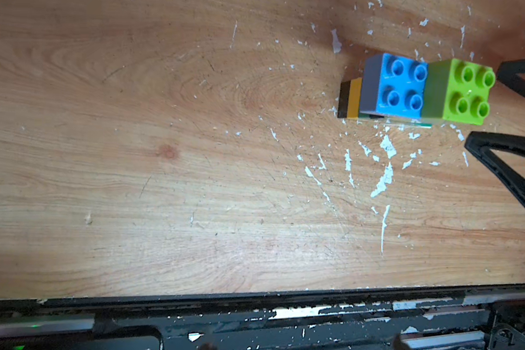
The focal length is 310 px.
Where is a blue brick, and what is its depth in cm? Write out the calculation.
Location: (395, 75)
Edges: (362, 81), (423, 90)
Size in the image = sqrt((423 - 362)^2 + (90 - 81)^2) = 62 px
True size ≈ 3.7 cm
Depth = focal length * true size / size in the image = 310 * 3.7 / 62 = 18.5 cm
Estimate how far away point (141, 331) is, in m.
0.266
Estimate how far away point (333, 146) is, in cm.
30.3
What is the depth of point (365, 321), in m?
0.353
